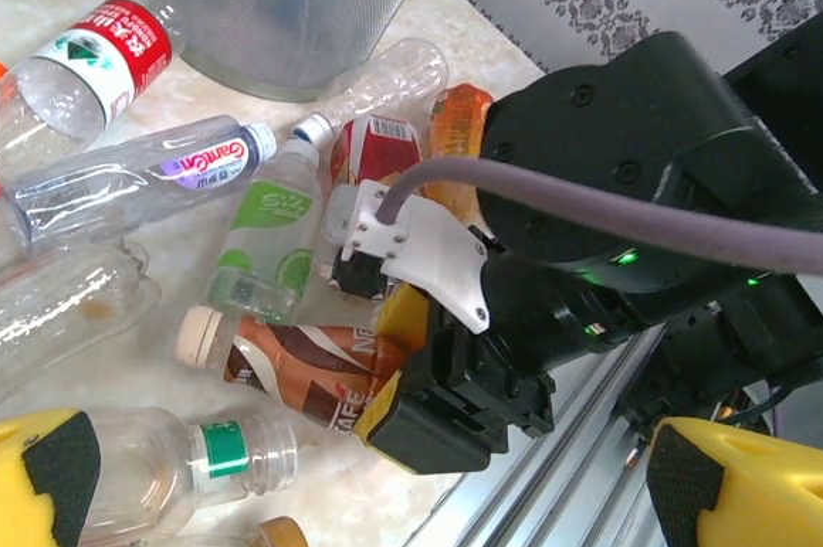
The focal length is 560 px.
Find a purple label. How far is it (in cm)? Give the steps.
Pixel: (212, 163)
Endpoints: (202, 151), (214, 185)
Size in the image = sqrt((214 - 202)^2 + (185 - 151)^2) = 36 px
Physical size: about 2.4 cm
Depth = focal length * physical size / size in the image = 560 * 2.4 / 36 = 37.3 cm
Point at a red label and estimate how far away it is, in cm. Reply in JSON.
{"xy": [81, 54], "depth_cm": 36.2}
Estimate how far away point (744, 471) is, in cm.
7.2
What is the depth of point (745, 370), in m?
0.440
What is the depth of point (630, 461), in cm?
43.3
